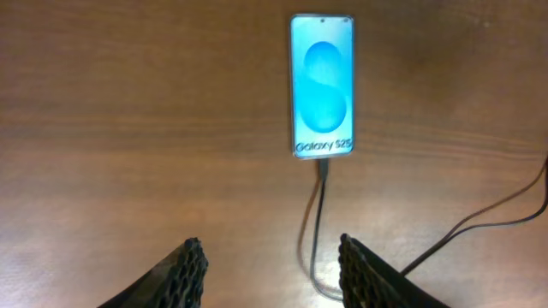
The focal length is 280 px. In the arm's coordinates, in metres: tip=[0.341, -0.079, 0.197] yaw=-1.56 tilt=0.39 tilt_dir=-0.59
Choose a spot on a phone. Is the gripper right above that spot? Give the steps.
Phone: at (322, 32)
Spot straight below the gripper: (229, 161)
Gap right in the picture ~ 0.093 m
Gap up in the picture ~ 0.132 m
Picture right, in the arm's axes = (cos(yaw), sin(yaw)) = (cos(-1.56), sin(-1.56)) = (0.011, -1.000)
Picture up, in the arm's axes = (-sin(yaw), cos(yaw)) = (1.000, 0.011)
Move = gap right * picture right + gap up * picture up = 0.093 * (0.011, -1.000) + 0.132 * (1.000, 0.011) = (0.133, -0.092) m
Target = tip + move = (0.341, -0.079) + (0.133, -0.092) = (0.474, -0.171) m
Length of the move = sqrt(0.133**2 + (-0.092)**2) = 0.162 m
Lined up (within 0.02 m)? 0.162 >= 0.02, so no
